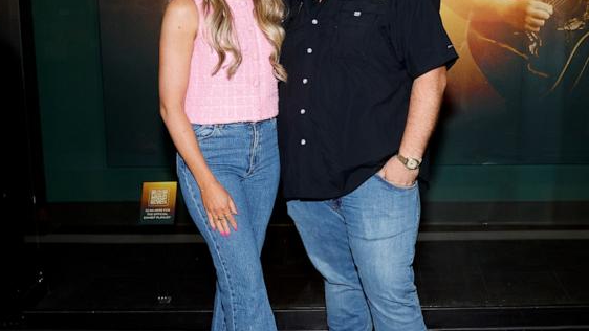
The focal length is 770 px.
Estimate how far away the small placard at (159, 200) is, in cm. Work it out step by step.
Edge pixels: (159, 181), (159, 224)
True size ~ 19.4 cm
Apparent size = 224 - 181 = 43 px
Distance = focal length * true size / apparent size = 770 * 19.4 / 43 = 347.4 cm
